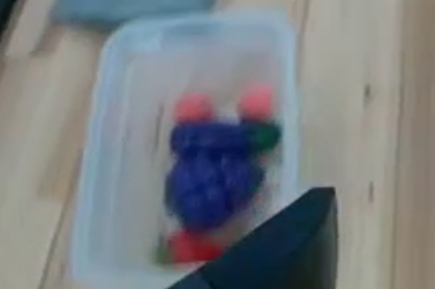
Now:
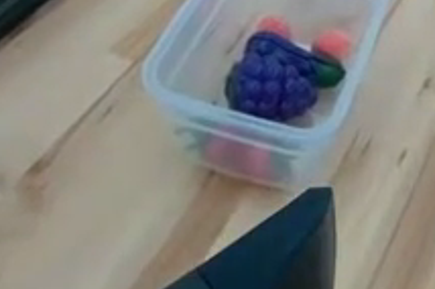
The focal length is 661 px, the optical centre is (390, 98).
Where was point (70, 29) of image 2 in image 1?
out of view
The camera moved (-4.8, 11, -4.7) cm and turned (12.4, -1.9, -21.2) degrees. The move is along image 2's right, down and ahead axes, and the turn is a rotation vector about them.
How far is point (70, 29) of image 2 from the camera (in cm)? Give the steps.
Match in image 1: out of view, so can't triangulate
Estimated depth ≈ 50.6 cm
